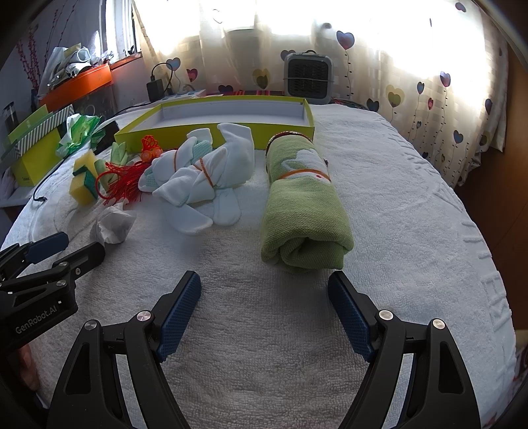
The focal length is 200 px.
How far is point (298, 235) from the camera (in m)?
0.098
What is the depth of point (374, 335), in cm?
6.1
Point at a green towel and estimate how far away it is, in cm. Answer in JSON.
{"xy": [305, 233], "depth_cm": 9.8}
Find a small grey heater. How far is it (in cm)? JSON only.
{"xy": [309, 72], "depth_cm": 36.5}
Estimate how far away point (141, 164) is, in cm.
18.7
